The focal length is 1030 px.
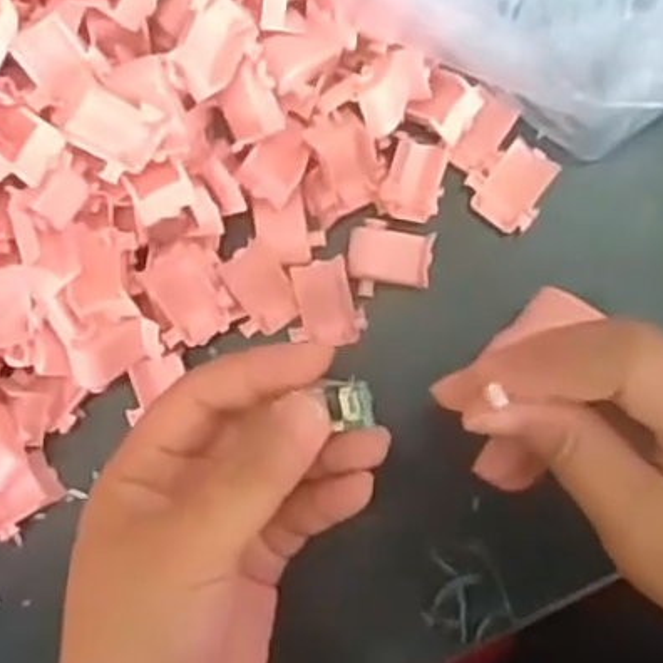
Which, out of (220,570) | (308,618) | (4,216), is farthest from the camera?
(308,618)

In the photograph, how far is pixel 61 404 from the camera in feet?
1.31

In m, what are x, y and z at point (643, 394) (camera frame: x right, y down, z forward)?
(0.081, 0.016, 0.265)

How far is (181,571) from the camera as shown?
30.1cm

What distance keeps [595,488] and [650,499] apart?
15 mm

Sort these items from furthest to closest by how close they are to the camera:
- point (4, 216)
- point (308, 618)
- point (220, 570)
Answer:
point (308, 618), point (4, 216), point (220, 570)

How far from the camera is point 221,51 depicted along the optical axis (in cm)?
36.3

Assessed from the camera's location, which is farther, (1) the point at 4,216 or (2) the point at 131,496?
(1) the point at 4,216

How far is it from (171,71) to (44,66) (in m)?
0.04

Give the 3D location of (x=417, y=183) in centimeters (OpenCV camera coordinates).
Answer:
(3.3, -5.6, 39.7)

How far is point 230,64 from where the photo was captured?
36.4 cm

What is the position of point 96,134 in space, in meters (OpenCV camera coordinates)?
(-0.078, -0.065, 0.352)

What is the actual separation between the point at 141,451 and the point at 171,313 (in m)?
0.07

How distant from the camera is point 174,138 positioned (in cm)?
36.1

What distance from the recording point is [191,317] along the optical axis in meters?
0.39

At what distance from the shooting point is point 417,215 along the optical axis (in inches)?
15.72

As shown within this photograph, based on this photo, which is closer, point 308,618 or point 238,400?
point 238,400

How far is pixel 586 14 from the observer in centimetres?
39.1

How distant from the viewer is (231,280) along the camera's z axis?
0.39 m

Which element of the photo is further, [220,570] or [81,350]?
[81,350]

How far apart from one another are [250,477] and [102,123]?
0.13 m

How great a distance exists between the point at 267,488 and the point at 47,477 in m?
0.13
